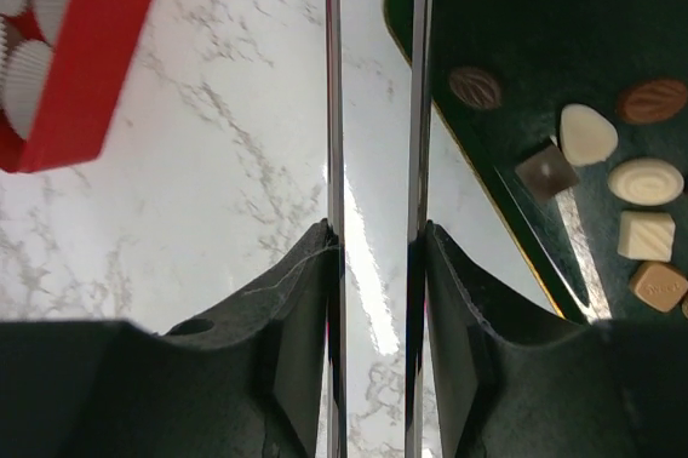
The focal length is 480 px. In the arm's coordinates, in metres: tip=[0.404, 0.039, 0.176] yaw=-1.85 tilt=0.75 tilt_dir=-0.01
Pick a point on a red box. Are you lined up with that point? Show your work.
Red box: pixel (107, 34)
Going straight down, the gripper lands at: (441, 163)
Offset right in the image ≈ -0.219 m
Offset up in the image ≈ 0.086 m
Image right, in the arm's axes = (cos(yaw), sin(yaw)) = (cos(-1.85), sin(-1.85)) = (-0.276, -0.961)
Image up, in the arm's axes = (-sin(yaw), cos(yaw)) = (0.961, -0.276)
Move = offset right × image right + offset up × image up = -0.219 × (-0.276, -0.961) + 0.086 × (0.961, -0.276) = (0.143, 0.187) m
Target = tip + move = (0.404, 0.039) + (0.143, 0.187) = (0.547, 0.226) m
Length of the move = √(0.143² + 0.187²) = 0.235 m
Lined up (within 0.02 m)? 0.235 ≥ 0.02, so no
